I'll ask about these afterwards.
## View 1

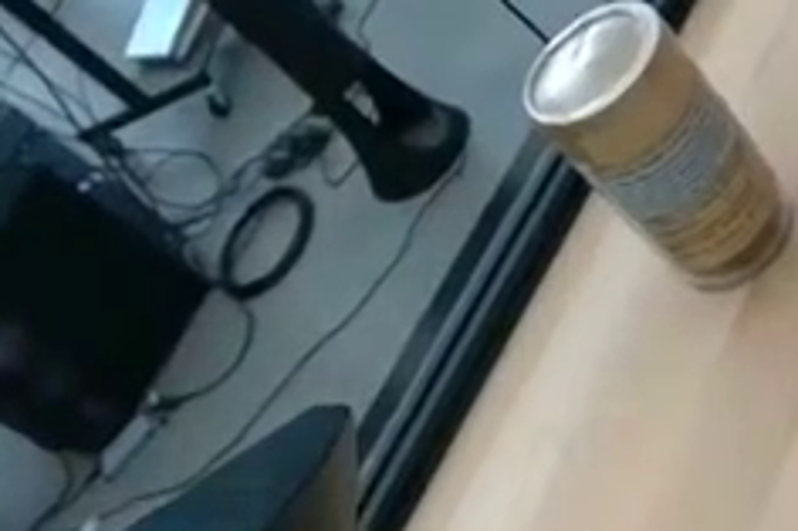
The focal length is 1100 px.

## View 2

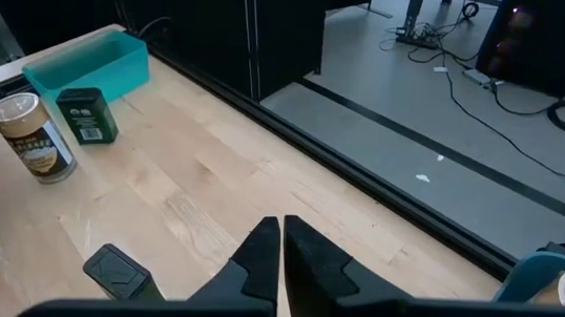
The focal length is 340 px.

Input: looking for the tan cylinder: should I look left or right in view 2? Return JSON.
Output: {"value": "left"}
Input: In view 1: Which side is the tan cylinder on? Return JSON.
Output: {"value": "right"}
